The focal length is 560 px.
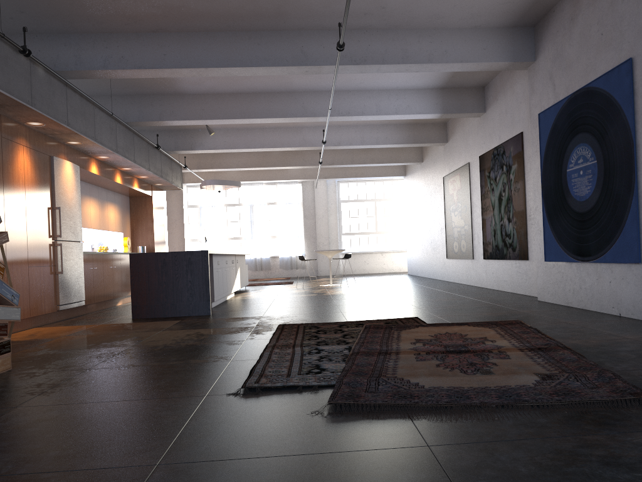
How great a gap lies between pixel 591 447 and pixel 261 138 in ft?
40.1

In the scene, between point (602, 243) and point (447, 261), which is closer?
point (602, 243)

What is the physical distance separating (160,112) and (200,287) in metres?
4.10

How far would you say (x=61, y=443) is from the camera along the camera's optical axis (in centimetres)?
255

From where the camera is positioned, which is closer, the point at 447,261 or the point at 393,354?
the point at 393,354

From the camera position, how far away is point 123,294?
11113 millimetres

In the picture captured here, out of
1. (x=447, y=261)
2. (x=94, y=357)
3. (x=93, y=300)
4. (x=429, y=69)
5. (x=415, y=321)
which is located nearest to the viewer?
(x=94, y=357)

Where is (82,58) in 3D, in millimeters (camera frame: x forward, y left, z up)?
(7560, 3573, 2654)

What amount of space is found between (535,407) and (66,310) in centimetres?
785

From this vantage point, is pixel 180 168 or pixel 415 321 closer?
pixel 415 321

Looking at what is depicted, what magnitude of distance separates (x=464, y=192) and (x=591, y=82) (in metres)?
6.06

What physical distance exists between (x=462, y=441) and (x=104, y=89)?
32.2 ft

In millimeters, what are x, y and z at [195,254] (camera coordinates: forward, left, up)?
(8216, 2210, -20)

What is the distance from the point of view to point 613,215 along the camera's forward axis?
20.2ft

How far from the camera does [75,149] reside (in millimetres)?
9046

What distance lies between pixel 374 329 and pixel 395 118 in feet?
21.0

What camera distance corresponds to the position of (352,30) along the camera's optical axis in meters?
7.83

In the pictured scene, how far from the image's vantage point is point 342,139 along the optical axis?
13637mm

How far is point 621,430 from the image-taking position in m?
2.38

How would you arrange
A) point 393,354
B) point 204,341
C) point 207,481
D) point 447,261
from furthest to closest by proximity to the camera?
point 447,261 > point 204,341 > point 393,354 > point 207,481

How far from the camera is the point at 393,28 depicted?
309 inches

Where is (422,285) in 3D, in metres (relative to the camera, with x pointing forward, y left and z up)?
(13.15, -1.85, -0.76)

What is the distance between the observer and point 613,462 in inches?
80.4
